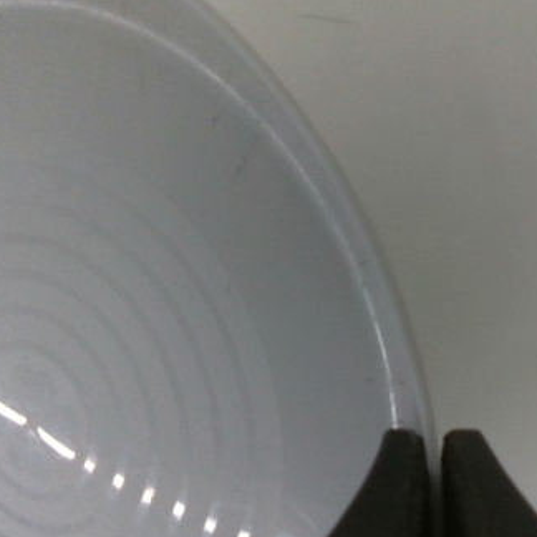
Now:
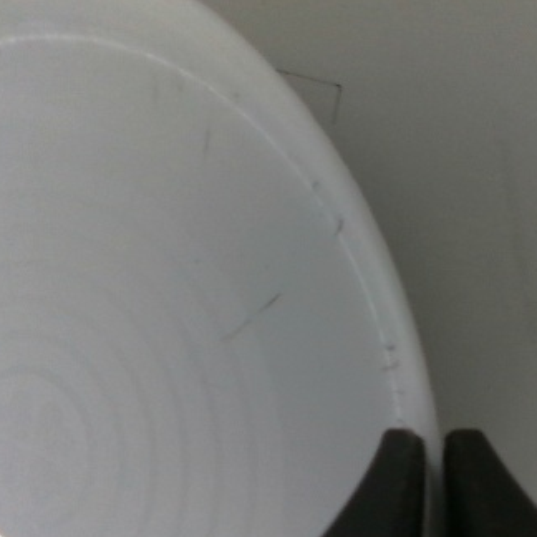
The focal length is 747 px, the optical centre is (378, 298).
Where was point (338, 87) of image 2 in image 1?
[349, 28]
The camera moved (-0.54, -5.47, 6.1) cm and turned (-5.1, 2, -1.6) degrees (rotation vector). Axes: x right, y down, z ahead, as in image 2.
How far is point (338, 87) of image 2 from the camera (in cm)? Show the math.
Match in image 1: (349, 28)
Lens distortion: small
Without the rotation = (349, 28) rotated by (5.1, -2, 1.6) degrees = (330, -52)
Parallax in y = -52 - 87 = -139 px
Pixels from centre = -52 - 298 = -350 px
Depth = (focal length * move down - pixels from centre * move ahead) / parallax = (747 * (-5.47) - (-350) * 6.1) / (-139) = (-4086.09 - (-2135)) / (-139) = -1951.09 / (-139) = 14.0 cm
